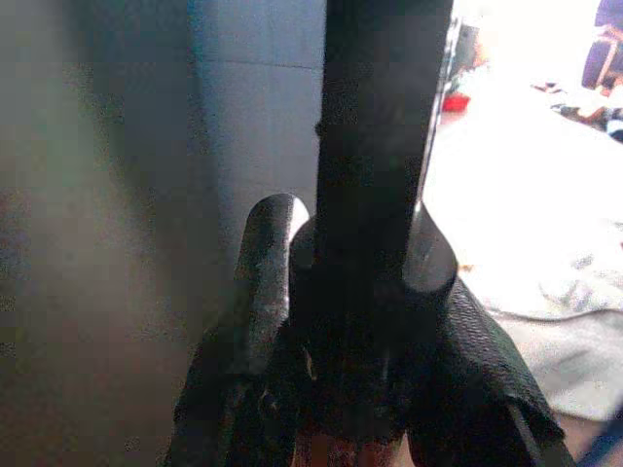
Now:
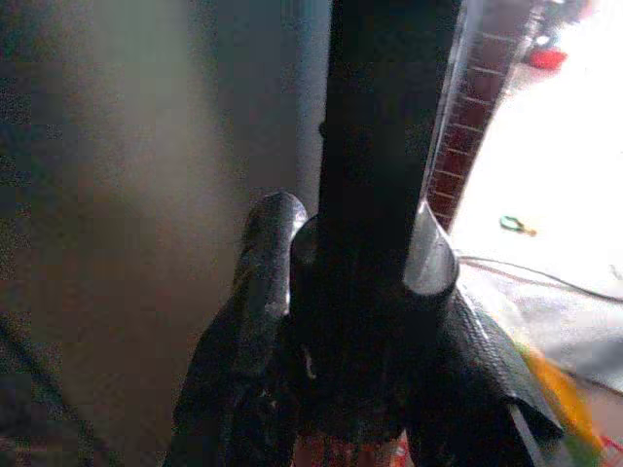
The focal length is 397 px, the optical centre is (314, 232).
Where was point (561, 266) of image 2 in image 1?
[496, 296]
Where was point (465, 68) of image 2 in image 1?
hidden
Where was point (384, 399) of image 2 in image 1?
on the gripper
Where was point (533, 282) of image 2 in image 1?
hidden
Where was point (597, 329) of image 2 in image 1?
[537, 353]
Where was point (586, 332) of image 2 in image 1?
[528, 358]
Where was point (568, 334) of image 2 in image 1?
hidden
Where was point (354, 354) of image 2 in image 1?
on the gripper
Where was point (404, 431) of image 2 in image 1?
on the gripper
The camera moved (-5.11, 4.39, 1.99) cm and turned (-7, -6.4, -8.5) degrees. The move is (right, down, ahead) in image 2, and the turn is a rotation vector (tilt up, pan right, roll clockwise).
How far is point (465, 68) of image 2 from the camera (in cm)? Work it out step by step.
In image 1: hidden, so can't triangulate
Estimated depth: about 63.4 cm
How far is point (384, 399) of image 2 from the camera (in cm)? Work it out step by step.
In image 1: it moves with the camera, so can't triangulate
Estimated depth: about 6.3 cm
